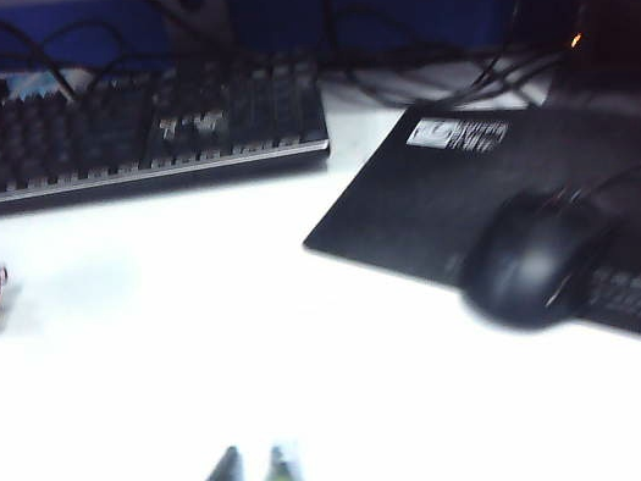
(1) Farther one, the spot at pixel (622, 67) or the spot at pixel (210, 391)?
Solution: spot at pixel (622, 67)
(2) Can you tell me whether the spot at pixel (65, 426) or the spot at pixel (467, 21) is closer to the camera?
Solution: spot at pixel (65, 426)
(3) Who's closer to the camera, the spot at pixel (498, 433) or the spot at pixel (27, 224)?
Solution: spot at pixel (498, 433)
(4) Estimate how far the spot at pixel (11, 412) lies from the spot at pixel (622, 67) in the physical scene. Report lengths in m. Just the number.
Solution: 0.494
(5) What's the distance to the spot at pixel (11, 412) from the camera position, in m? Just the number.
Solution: 0.289
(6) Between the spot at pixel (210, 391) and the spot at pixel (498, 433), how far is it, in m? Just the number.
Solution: 0.141
